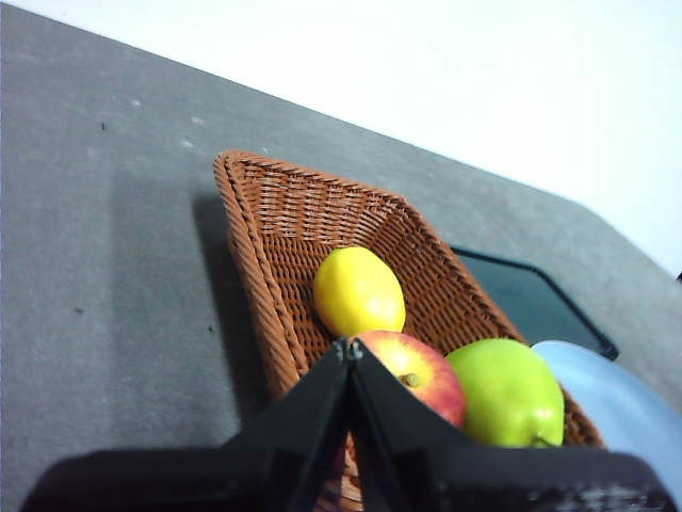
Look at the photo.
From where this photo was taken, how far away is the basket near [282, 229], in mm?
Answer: 404
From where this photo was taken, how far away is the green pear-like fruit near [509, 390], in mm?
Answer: 249
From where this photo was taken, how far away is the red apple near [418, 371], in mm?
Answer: 234
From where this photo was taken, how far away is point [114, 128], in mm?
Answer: 444
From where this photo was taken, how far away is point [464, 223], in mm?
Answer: 669
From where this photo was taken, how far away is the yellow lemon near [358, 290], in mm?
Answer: 300
